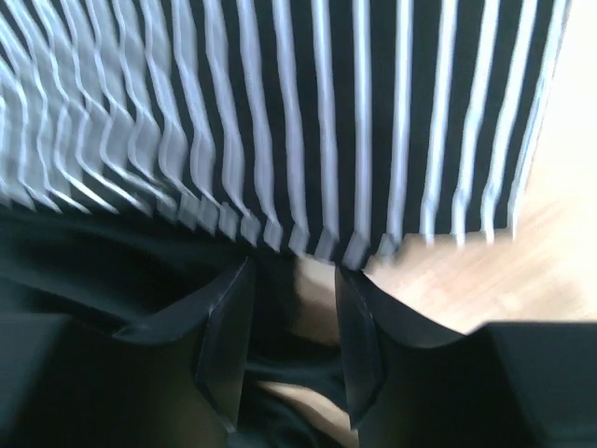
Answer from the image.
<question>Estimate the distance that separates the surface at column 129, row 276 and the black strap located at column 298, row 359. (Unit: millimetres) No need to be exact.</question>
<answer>89</answer>
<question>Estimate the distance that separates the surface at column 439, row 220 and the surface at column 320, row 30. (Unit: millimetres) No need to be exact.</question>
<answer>75</answer>
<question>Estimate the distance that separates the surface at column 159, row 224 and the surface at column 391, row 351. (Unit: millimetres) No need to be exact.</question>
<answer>117</answer>
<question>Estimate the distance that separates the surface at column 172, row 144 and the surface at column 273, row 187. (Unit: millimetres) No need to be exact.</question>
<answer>40</answer>
